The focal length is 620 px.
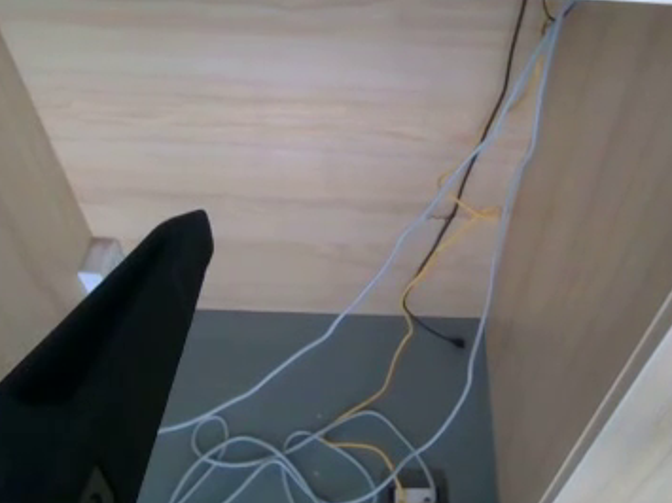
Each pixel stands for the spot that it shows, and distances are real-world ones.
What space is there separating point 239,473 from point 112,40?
71.1 centimetres

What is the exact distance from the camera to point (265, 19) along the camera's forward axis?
0.852 m

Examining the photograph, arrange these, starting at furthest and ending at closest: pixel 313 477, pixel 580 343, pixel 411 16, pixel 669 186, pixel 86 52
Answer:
1. pixel 313 477
2. pixel 86 52
3. pixel 411 16
4. pixel 580 343
5. pixel 669 186

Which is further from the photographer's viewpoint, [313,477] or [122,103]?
[313,477]

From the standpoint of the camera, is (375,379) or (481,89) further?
(375,379)

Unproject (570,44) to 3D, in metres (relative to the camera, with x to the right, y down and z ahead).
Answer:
(0.285, -0.249, 0.741)

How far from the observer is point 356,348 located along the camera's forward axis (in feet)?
4.079

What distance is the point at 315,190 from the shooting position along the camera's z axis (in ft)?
3.482

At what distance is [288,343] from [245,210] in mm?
297

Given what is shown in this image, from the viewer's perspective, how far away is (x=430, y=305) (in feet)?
4.091

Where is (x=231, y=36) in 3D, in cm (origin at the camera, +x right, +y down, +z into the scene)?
(-13.3, -28.6, 87.6)

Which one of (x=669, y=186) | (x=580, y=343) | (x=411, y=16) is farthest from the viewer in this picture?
(x=411, y=16)

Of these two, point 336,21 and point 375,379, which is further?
point 375,379

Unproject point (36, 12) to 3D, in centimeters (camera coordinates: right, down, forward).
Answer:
(-38.4, -31.3, 88.9)

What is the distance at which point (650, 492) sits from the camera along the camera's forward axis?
2.218 ft

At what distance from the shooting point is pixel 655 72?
0.510 meters

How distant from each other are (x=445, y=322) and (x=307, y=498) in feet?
1.395

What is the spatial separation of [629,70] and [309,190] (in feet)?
1.933

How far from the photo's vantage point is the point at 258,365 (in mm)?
1239

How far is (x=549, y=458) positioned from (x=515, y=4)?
0.571 meters

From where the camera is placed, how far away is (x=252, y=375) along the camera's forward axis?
1.228 m

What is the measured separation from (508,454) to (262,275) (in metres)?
0.553

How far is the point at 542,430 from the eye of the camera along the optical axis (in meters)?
0.806
